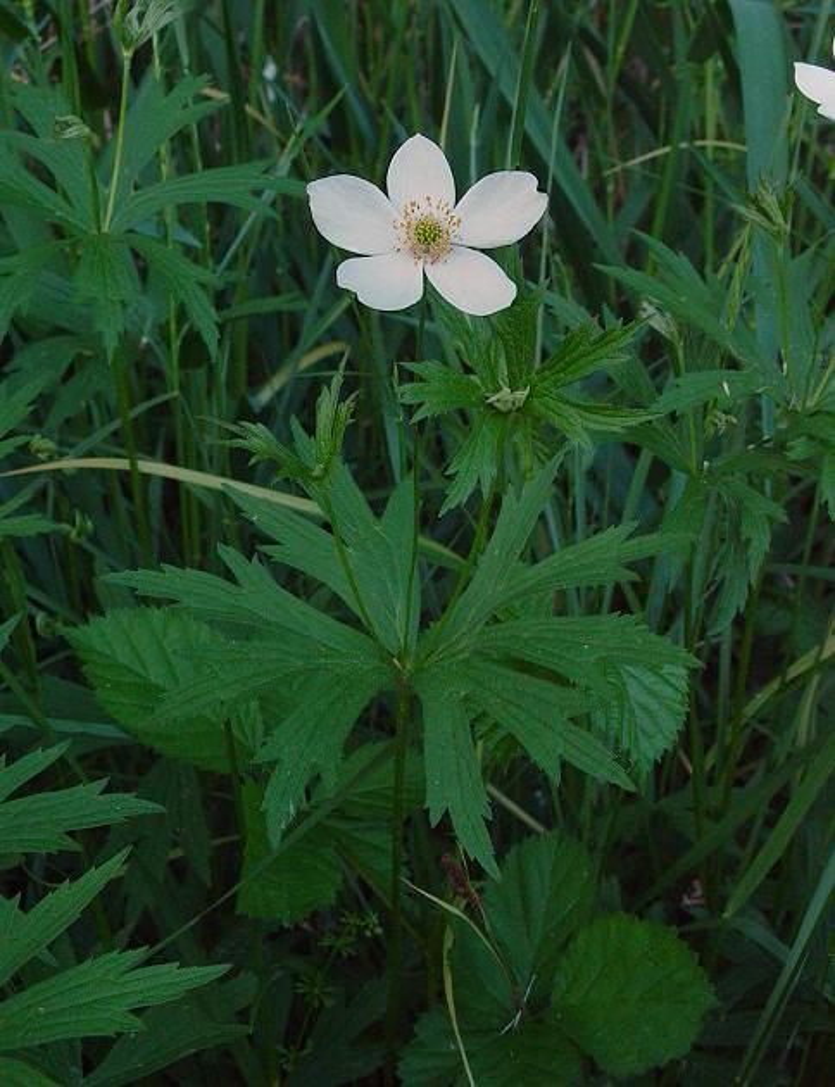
depth of the green leaf at <247, 603> ... 40 cm
depth of the white flower at <425, 230> ... 40 cm
estimated depth of the small green leaflet at <454, 768> ... 38 cm
the thin stalk at <397, 865> to the plant stem at <131, 456> dist ... 12 cm
the thin stalk at <397, 865>-to-plant stem at <131, 456> depth gap ... 6 cm
farther target (the point at <363, 677>, the point at <113, 237>) ... the point at <113, 237>
